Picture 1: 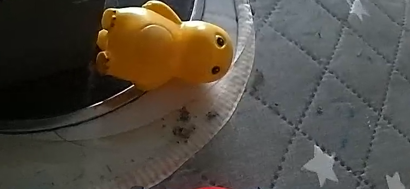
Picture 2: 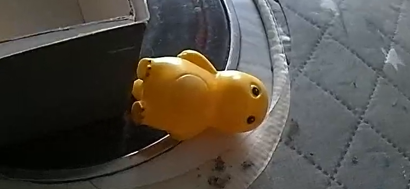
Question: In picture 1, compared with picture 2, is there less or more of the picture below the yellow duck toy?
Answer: More.

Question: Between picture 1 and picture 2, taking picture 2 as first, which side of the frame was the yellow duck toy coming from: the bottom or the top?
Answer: The bottom.

